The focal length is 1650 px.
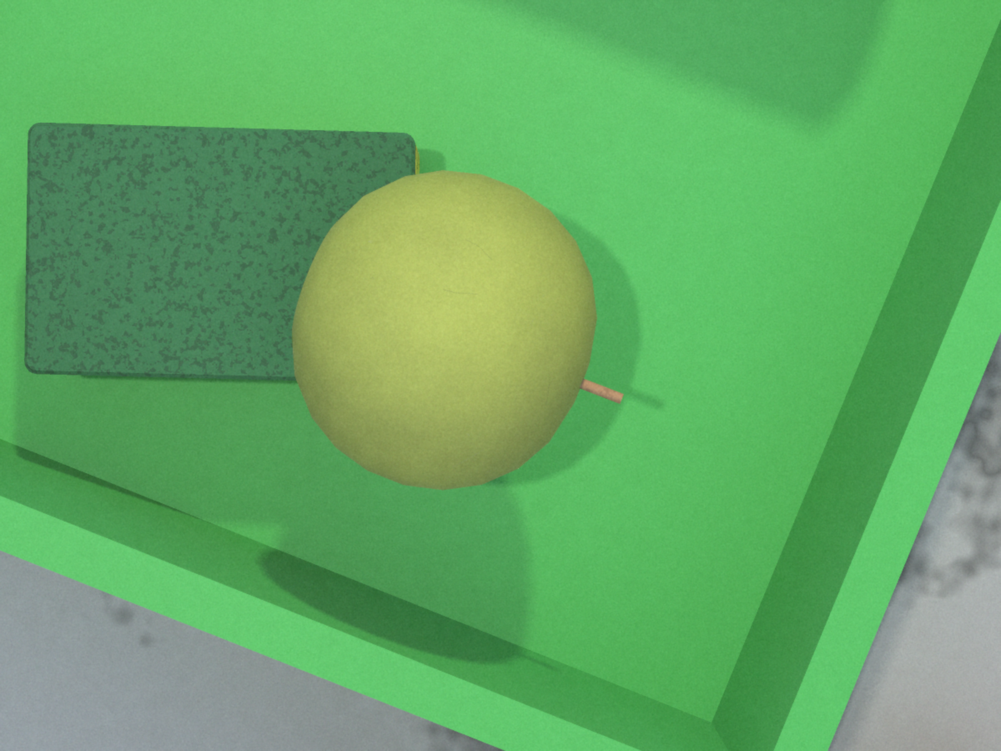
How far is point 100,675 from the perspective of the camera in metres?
0.47

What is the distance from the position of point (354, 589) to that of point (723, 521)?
107 millimetres

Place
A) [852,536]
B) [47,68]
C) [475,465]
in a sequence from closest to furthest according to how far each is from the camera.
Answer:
[475,465]
[852,536]
[47,68]

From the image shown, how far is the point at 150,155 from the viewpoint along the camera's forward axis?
424 millimetres

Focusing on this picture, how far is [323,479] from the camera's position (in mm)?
467

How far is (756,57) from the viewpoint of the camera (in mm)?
465

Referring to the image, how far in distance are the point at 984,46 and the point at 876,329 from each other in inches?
3.38

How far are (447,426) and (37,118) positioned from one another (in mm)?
177

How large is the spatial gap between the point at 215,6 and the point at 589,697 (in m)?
0.22

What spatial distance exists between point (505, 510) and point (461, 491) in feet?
0.04

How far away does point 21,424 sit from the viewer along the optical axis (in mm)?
465

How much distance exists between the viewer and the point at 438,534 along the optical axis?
0.47 metres

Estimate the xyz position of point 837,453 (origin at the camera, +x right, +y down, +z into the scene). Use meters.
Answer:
(0.093, 0.021, 0.453)

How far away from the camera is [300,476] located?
0.47 meters

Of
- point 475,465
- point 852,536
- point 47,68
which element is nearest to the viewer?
point 475,465

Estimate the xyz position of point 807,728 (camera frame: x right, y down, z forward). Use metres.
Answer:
(0.074, 0.086, 0.400)

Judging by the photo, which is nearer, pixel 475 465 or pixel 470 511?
pixel 475 465

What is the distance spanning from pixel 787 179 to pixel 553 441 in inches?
3.91

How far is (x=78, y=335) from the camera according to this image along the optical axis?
42.6 centimetres

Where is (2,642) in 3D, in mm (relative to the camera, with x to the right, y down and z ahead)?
(-142, 76, 470)

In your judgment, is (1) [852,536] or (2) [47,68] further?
(2) [47,68]

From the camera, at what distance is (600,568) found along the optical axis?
1.541 ft

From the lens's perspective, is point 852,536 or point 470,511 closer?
point 852,536
